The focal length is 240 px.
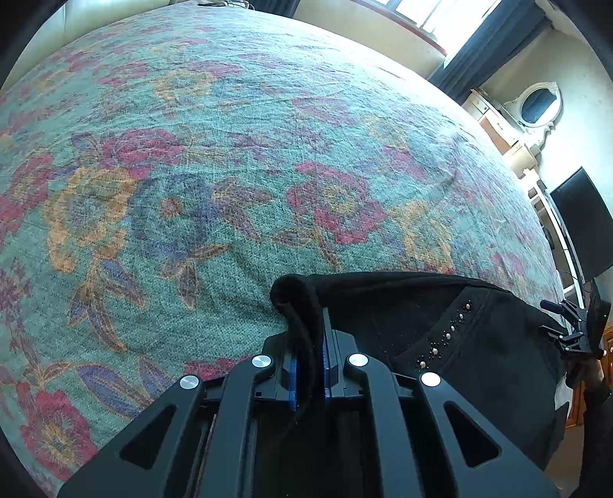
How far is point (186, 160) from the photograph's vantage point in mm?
129

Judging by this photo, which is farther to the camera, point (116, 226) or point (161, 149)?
point (161, 149)

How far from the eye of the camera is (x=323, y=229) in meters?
0.143

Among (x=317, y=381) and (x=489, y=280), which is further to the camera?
(x=489, y=280)

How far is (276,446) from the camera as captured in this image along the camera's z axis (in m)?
0.075

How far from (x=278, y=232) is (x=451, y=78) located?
3.197 metres

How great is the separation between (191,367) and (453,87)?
3311 millimetres

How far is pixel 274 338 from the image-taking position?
0.093 m

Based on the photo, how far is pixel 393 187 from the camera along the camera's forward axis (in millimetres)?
196

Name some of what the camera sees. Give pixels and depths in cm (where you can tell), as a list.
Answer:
- floral bedspread (230,172): 13.7 cm
- oval mirror (536,104)
- dark screen (586,221)

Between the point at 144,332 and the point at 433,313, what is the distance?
166 millimetres

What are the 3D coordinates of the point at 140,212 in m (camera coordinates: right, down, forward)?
(-0.091, -0.024, 0.104)

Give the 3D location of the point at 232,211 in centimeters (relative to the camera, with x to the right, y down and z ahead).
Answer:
(-4.2, -2.5, 12.5)

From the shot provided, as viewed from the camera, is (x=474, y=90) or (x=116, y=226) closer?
(x=116, y=226)

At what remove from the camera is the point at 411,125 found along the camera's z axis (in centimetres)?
31.2

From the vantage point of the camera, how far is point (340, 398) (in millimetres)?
62

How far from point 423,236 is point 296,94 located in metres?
0.203

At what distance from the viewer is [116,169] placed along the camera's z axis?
0.350ft
